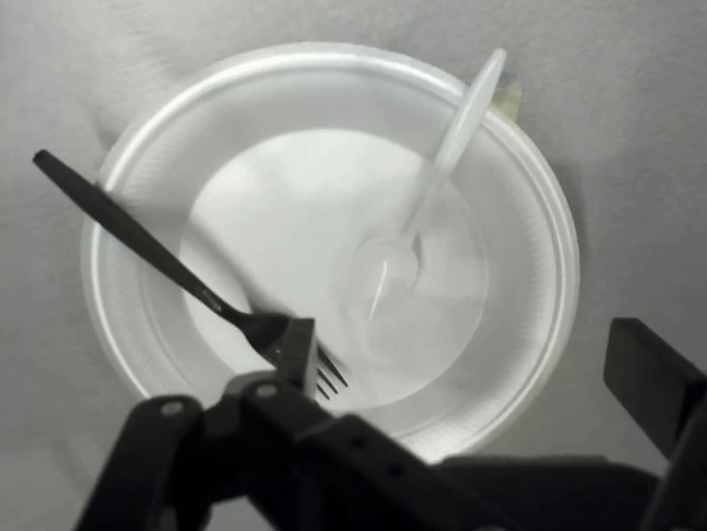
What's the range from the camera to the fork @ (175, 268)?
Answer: 24.3 centimetres
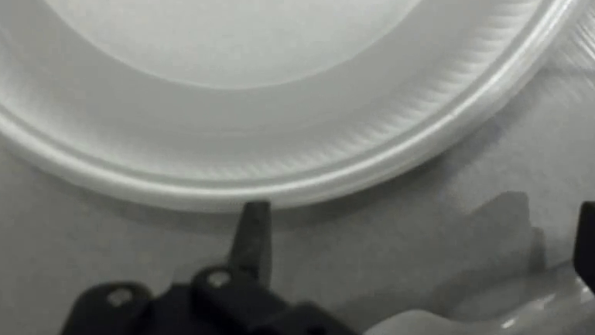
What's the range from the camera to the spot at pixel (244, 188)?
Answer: 15.9 centimetres
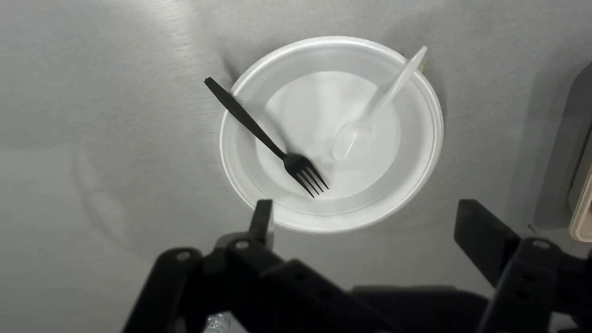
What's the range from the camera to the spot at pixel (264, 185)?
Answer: 38.7 centimetres
